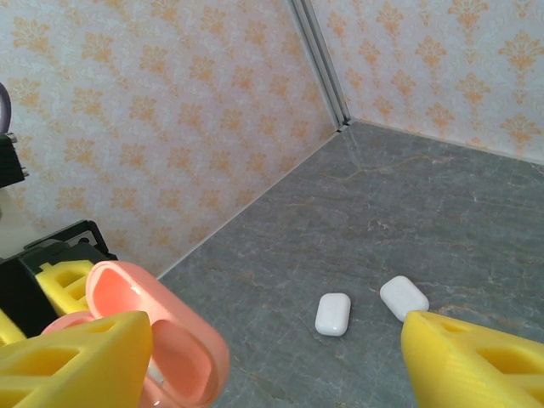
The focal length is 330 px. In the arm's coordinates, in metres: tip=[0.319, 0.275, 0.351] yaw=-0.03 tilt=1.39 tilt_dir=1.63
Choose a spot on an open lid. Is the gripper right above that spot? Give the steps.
Open lid: at (174, 336)
Where the gripper would land: below the picture
Offset right in the picture ≈ -0.031 m
Offset up in the picture ≈ 0.001 m
Picture right, in the arm's axes = (cos(yaw), sin(yaw)) = (cos(-0.03), sin(-0.03)) = (1.000, -0.030)
Picture up, in the arm's axes = (-sin(yaw), cos(yaw)) = (0.030, 1.000)
Move = offset right × picture right + offset up × picture up = -0.031 × (1.000, -0.030) + 0.001 × (0.030, 1.000) = (-0.031, 0.002) m
New position = tip + move = (0.319, 0.275) + (-0.031, 0.002) = (0.288, 0.277) m
Length of the move = √((-0.031)² + 0.002²) = 0.031 m
Lined up (within 0.02 m)? 0.031 ≥ 0.02, so no
